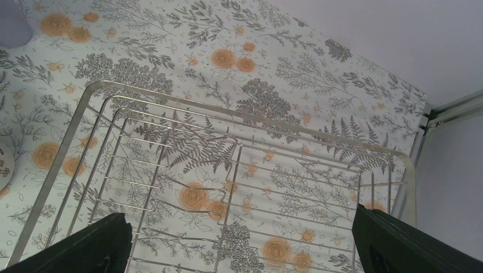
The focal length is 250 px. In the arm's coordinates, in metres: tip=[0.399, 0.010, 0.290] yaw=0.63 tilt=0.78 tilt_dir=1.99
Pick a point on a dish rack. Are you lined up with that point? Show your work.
Dish rack: pixel (237, 187)
Spot straight below the gripper: (210, 219)
Offset right in the image ~ 0.038 m
Offset up in the image ~ 0.047 m
Image right, in the arm's axes = (cos(yaw), sin(yaw)) = (cos(0.63), sin(0.63)) = (0.808, 0.589)
Image up, in the arm's axes = (-sin(yaw), cos(yaw)) = (-0.589, 0.808)
Move = offset right * image right + offset up * image up = 0.038 * (0.808, 0.589) + 0.047 * (-0.589, 0.808) = (0.003, 0.060) m
Target = tip + move = (0.399, 0.010) + (0.003, 0.060) = (0.402, 0.070) m
Distance to move = sqrt(0.003**2 + 0.060**2) = 0.060 m
Lined up (within 0.02 m)? 0.060 >= 0.02, so no
